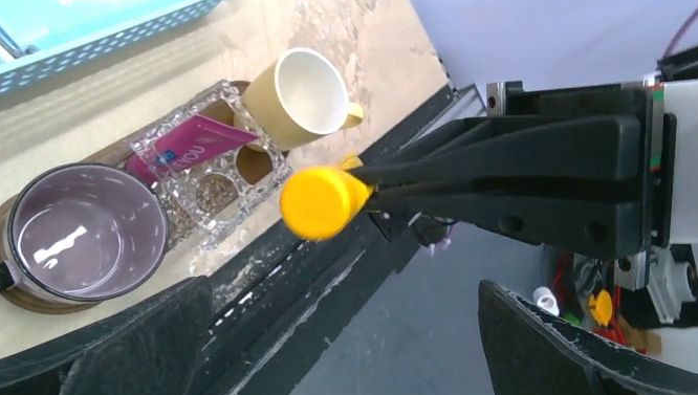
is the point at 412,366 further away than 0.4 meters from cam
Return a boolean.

True

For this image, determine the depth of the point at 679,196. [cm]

Around 15.5 centimeters

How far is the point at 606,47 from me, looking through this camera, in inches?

Around 26.7 inches

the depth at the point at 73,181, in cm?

Around 31.0 centimeters

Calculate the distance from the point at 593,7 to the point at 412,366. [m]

Around 0.583 meters

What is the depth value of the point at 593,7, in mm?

Around 662 millimeters

